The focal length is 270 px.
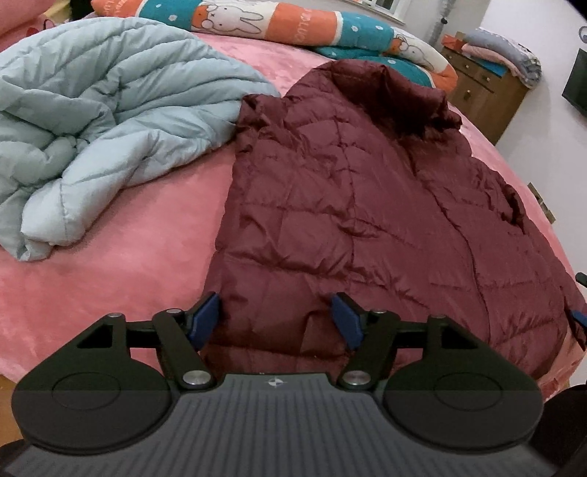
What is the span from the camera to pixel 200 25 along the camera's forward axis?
0.62 meters

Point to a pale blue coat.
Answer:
(91, 109)

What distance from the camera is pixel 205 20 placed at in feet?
2.00

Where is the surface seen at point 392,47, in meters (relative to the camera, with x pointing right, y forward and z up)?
(0.373, 0.697, 0.620)

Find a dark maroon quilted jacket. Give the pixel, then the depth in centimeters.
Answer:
(367,205), 18.2 centimeters

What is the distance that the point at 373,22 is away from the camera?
665mm

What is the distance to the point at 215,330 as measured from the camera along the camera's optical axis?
12.7 centimetres

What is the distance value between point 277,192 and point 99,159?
131 mm

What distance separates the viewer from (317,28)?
25.91 inches

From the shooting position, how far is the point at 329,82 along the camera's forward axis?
299 mm

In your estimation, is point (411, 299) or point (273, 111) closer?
point (411, 299)

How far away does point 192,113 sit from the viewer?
22.7 centimetres

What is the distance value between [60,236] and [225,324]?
0.400 ft

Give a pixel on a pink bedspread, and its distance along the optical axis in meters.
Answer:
(121, 257), 0.157 meters

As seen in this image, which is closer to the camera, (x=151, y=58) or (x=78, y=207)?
(x=78, y=207)

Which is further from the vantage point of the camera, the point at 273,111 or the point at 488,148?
the point at 488,148

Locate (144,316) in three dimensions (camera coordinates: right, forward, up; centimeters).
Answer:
(-7.9, 13.7, -4.9)

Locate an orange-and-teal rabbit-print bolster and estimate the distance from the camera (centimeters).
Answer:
(278, 22), 64.1 centimeters

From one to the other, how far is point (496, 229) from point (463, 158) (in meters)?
0.14

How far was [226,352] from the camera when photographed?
0.12m

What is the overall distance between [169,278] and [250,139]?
0.15m
